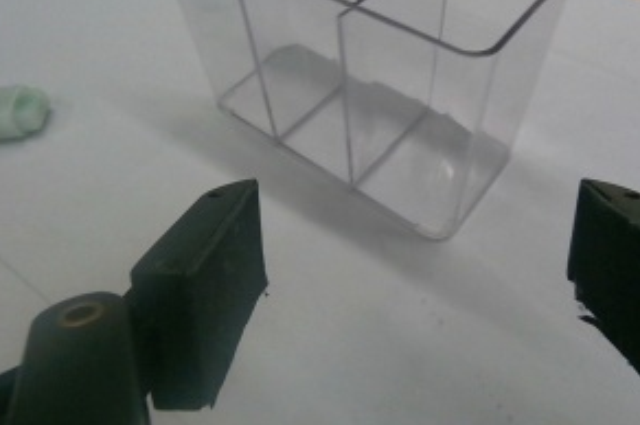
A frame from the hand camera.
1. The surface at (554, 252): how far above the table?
0.0 cm
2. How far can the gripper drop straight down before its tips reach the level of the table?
6.3 cm
